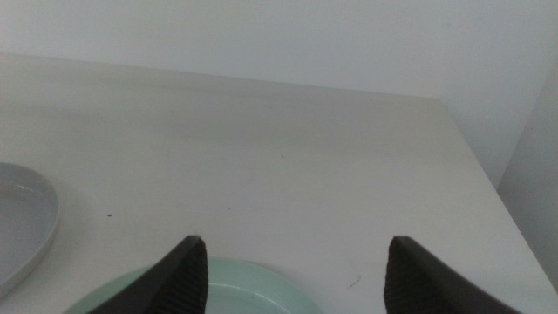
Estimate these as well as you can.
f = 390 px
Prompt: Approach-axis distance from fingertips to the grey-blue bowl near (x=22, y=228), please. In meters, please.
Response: 0.183 meters more.

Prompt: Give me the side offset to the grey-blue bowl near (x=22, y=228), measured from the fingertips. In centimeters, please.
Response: Estimate: 21.8 centimeters to the left.

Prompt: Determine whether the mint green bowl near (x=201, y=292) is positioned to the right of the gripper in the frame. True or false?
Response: false

